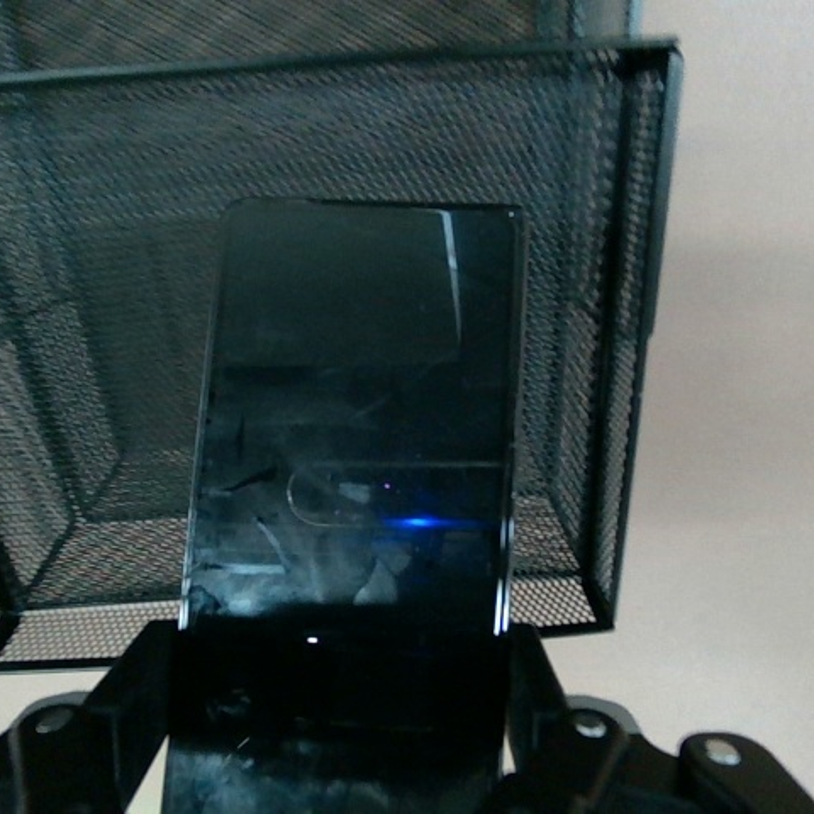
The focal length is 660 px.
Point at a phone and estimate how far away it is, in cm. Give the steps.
Location: (353, 487)
Endpoints: (344, 625), (365, 204)
Size in the image = √((365 - 344)² + (625 - 204)²) = 422 px
Actual size ≈ 9.0 cm
Distance from the camera = focal length · actual size / size in the image = 660 · 9.0 / 422 = 14.1 cm
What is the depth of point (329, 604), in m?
0.137
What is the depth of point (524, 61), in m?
0.167
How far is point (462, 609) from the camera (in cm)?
13.6
